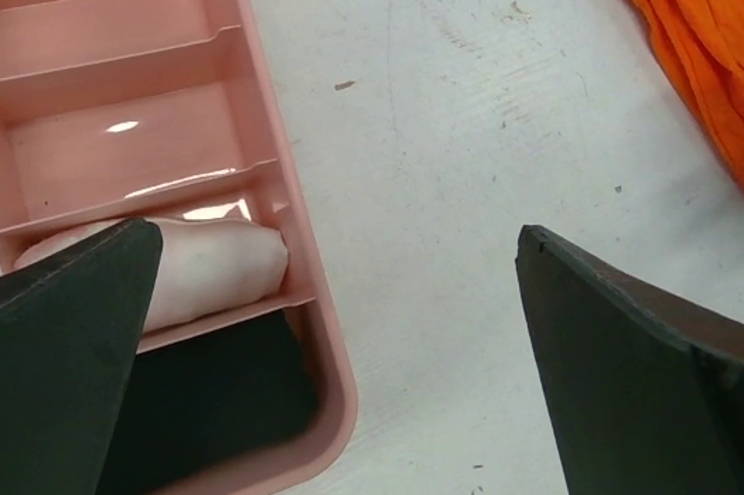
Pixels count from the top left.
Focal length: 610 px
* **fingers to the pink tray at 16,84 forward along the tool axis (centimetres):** 10.4
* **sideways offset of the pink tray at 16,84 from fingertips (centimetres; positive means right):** -13.8
